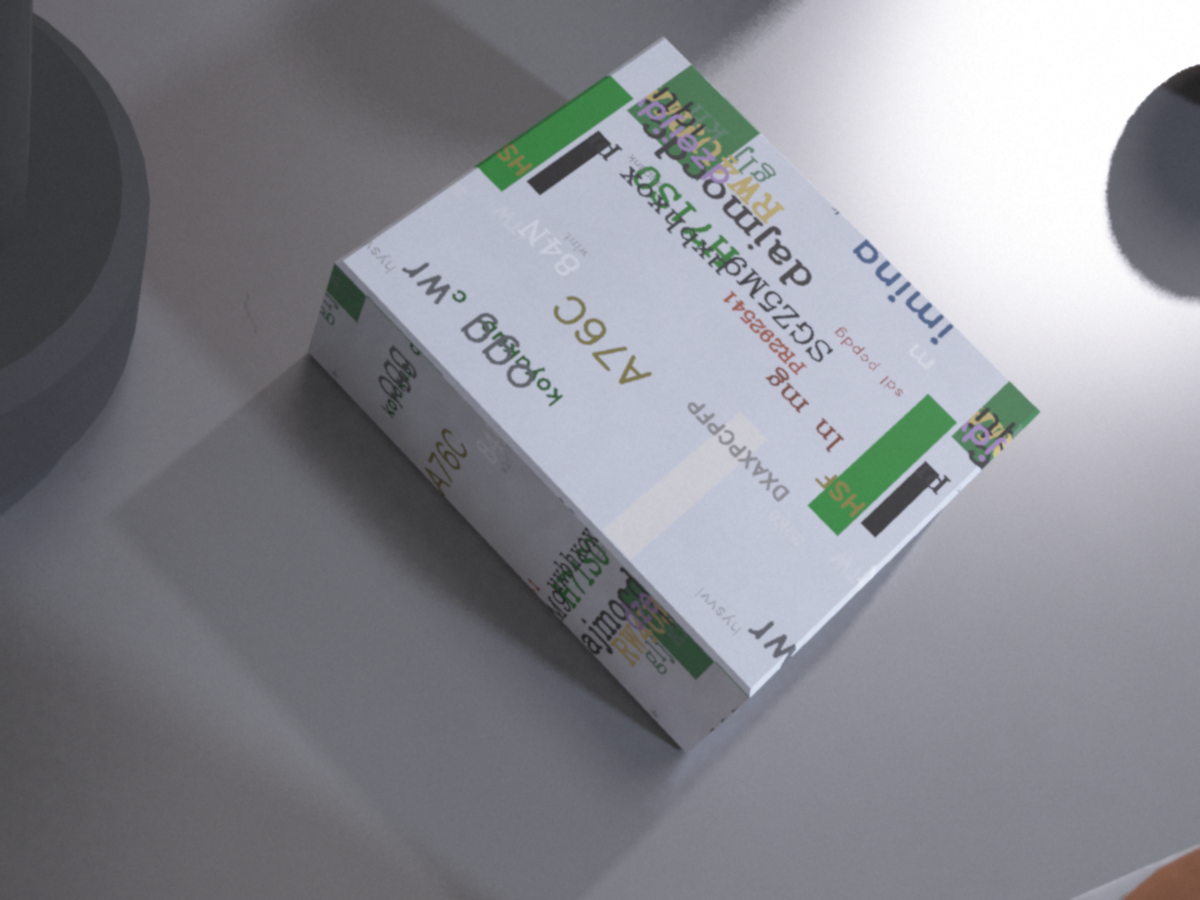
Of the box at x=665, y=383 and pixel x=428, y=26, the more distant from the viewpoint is pixel x=428, y=26.
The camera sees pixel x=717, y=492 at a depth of 0.276 m.
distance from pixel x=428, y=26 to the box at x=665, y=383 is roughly 0.093 m
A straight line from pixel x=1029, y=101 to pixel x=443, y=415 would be 0.152 m long.
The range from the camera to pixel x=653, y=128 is 0.302 m.
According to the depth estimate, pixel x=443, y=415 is 0.280 m from the camera.
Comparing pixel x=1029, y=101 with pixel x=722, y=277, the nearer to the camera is pixel x=722, y=277.
